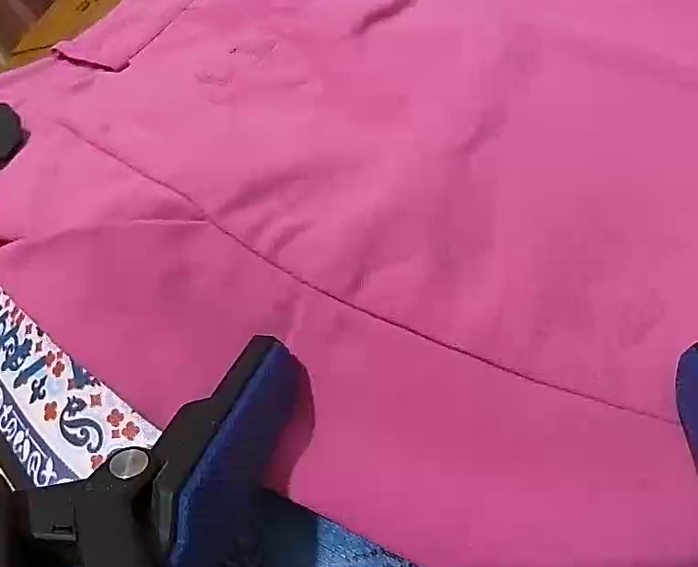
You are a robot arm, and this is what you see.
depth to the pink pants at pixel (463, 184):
13.1 centimeters.
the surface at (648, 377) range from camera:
10.2 centimeters.
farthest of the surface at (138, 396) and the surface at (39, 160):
The surface at (39, 160).
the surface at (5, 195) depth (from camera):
14.9 centimeters.
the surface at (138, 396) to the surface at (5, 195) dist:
8.1 centimeters.
